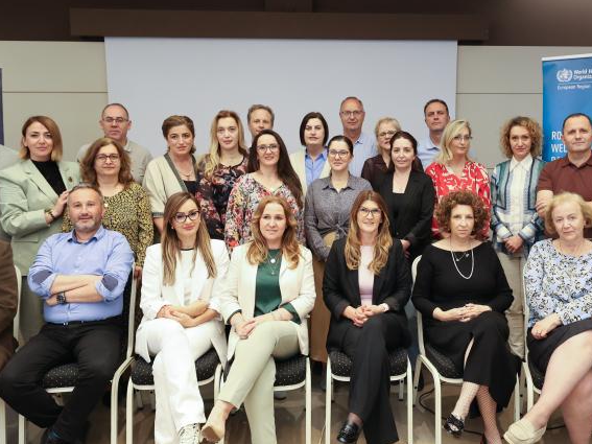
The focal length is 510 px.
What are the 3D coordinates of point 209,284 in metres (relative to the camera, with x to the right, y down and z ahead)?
(-0.48, 0.35, 2.98)

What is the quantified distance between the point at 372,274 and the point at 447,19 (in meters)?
3.52

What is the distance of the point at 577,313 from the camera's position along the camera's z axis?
8.14 feet

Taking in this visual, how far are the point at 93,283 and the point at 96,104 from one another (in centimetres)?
333

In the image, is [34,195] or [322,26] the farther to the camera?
[322,26]

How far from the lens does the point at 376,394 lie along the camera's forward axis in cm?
255

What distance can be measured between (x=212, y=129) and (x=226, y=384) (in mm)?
1820

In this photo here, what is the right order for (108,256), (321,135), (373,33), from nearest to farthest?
(108,256) → (321,135) → (373,33)

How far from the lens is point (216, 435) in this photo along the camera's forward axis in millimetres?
2421

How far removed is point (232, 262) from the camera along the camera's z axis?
3.00 meters

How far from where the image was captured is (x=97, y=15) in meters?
5.46

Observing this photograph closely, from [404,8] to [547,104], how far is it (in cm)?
281

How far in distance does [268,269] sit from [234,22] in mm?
3432

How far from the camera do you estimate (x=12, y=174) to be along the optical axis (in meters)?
3.38

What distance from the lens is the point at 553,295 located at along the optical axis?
259cm

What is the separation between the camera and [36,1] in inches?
239

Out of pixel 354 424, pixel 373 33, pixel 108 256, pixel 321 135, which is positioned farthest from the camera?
pixel 373 33

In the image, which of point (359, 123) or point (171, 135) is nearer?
point (171, 135)

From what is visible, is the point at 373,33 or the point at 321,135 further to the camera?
the point at 373,33

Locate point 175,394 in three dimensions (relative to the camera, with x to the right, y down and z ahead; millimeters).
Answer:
(-563, 825, 2571)

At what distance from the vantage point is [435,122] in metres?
3.99

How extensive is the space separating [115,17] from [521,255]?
15.1 ft

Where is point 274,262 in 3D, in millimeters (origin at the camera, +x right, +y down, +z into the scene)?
(-116, 232, 2964)
